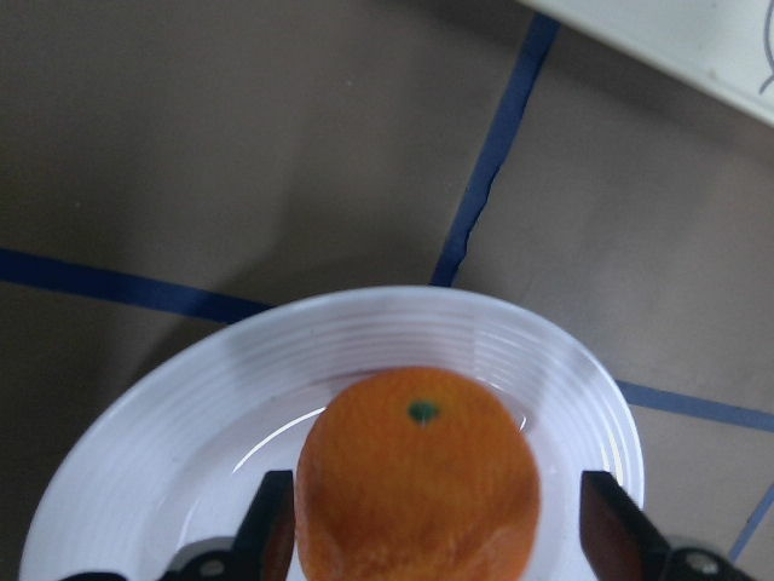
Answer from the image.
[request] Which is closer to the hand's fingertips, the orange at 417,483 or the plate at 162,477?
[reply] The orange
